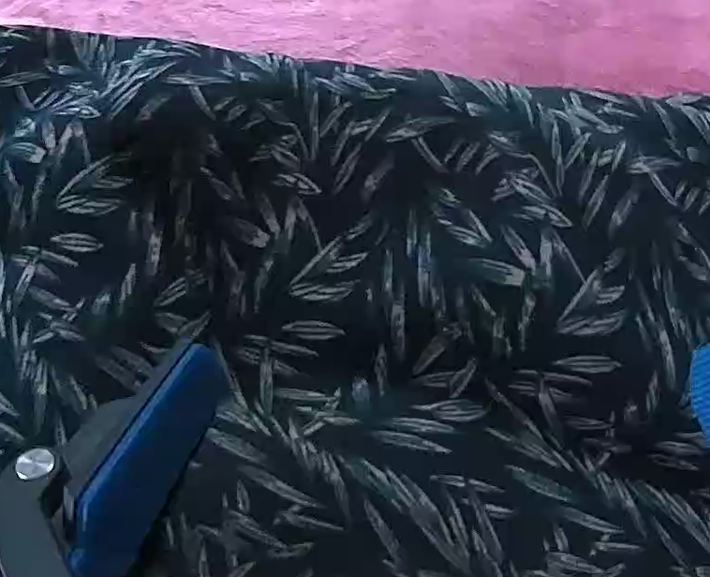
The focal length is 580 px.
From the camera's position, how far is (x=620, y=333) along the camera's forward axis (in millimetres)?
184

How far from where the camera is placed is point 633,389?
0.182 m

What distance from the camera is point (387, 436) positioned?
0.193 metres

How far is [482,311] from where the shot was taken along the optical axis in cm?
19.5

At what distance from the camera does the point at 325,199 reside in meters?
0.205

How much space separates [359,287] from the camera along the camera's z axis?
8.03 inches

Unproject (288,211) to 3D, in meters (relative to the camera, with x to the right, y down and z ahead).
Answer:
(-0.024, -0.027, 0.206)

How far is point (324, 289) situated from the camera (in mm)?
206

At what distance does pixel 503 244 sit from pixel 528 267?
0.012 meters

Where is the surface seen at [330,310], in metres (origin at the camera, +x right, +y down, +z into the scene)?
(-0.009, 0.008, 0.205)

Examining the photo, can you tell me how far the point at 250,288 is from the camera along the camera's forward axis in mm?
209

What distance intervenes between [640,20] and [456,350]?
0.524 feet

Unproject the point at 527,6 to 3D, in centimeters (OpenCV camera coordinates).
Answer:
(6.8, -11.4, 20.6)

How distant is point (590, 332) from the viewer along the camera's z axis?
18.5cm
